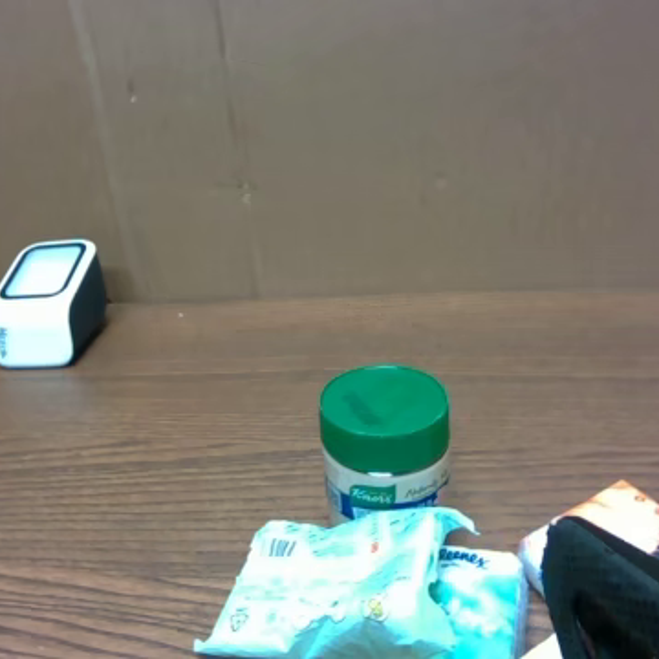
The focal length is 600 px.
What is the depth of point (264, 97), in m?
0.559
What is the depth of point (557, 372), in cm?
45.1
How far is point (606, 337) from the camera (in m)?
0.486
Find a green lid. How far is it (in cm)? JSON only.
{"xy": [385, 401], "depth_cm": 30.0}
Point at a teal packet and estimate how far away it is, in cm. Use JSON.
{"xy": [478, 592], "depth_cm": 25.7}
